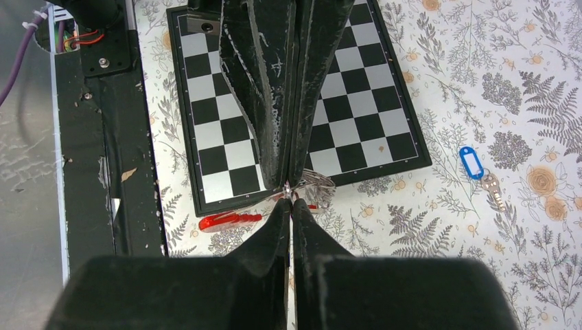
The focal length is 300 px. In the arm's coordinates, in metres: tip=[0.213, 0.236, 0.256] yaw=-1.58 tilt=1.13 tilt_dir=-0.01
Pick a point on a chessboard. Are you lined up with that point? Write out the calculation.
Chessboard: pixel (366, 142)
Going straight down, the gripper lands at: (291, 230)
Gap right in the picture ≈ 0.101 m
Gap up in the picture ≈ 0.114 m
Picture right, in the arm's axes = (cos(yaw), sin(yaw)) = (cos(-1.58), sin(-1.58)) = (-0.009, -1.000)
Picture up, in the arm's axes = (-sin(yaw), cos(yaw)) = (1.000, -0.009)
Move = gap right × picture right + gap up × picture up = 0.101 × (-0.009, -1.000) + 0.114 × (1.000, -0.009) = (0.113, -0.102) m
Goal = tip + move = (0.213, 0.236) + (0.113, -0.102) = (0.326, 0.134) m
Distance to move = √(0.113² + (-0.102)²) = 0.152 m
Lined up (within 0.02 m)? 0.152 ≥ 0.02, so no
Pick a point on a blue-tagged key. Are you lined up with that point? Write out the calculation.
Blue-tagged key: pixel (467, 154)
Going straight down, the gripper lands at: (291, 230)
Gap right in the picture ≈ 0.250 m
Gap up in the picture ≈ 0.104 m
Picture right, in the arm's axes = (cos(yaw), sin(yaw)) = (cos(-1.58), sin(-1.58)) = (-0.009, -1.000)
Picture up, in the arm's axes = (-sin(yaw), cos(yaw)) = (1.000, -0.009)
Move = gap right × picture right + gap up × picture up = 0.250 × (-0.009, -1.000) + 0.104 × (1.000, -0.009) = (0.102, -0.251) m
Goal = tip + move = (0.213, 0.236) + (0.102, -0.251) = (0.315, -0.015) m
Distance to move = √(0.102² + (-0.251)²) = 0.271 m
Lined up (within 0.02 m)? 0.271 ≥ 0.02, so no
